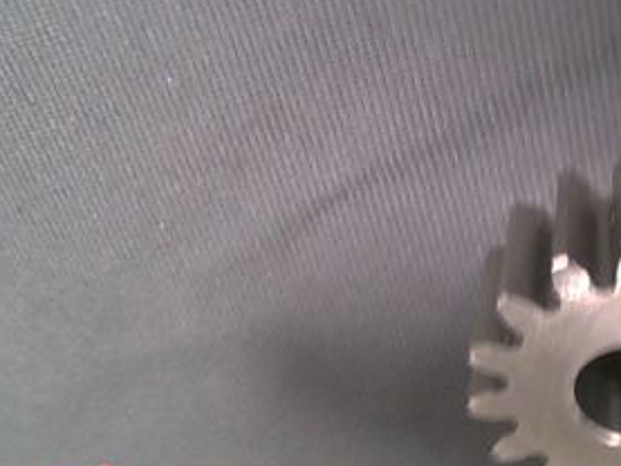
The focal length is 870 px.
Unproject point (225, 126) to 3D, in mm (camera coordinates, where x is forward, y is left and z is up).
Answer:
(124, 11, 14)

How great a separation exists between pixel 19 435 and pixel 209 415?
3.7 centimetres

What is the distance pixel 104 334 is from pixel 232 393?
0.074 ft

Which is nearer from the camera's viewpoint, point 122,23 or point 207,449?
point 122,23

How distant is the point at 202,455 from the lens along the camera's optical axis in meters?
0.155

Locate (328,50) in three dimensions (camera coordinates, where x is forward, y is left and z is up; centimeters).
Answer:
(11.5, -0.3, 2.4)

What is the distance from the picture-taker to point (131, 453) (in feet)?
0.522

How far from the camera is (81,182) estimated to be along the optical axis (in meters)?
0.134

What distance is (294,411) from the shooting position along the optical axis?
0.477 feet

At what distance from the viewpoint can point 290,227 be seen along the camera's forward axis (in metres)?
0.129

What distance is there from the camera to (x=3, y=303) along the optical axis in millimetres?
149

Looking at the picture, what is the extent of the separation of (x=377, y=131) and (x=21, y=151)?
0.053m

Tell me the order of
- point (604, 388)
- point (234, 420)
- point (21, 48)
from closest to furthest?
point (604, 388) < point (21, 48) < point (234, 420)

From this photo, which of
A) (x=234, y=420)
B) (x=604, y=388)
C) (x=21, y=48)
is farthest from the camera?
(x=234, y=420)

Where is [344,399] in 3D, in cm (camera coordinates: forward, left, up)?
(14.2, -0.6, -2.7)

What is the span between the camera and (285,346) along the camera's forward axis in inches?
5.48

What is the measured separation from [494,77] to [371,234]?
2.9 cm

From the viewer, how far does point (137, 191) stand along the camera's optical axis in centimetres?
13.3

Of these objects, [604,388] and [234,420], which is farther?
[234,420]

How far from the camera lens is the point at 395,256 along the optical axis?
0.416 feet

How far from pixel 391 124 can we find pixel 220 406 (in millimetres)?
60
